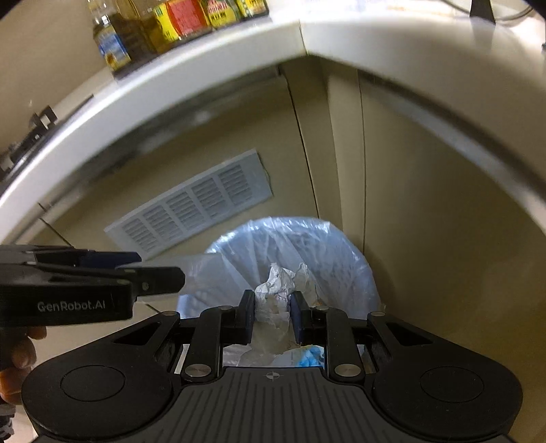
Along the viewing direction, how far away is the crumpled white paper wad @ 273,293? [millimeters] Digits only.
142
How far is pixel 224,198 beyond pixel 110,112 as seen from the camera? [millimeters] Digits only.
145
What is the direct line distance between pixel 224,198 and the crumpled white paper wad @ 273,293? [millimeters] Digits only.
208
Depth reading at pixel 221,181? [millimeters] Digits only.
305
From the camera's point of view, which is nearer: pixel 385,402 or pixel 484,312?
pixel 385,402
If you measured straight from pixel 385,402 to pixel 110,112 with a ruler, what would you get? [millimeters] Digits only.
265
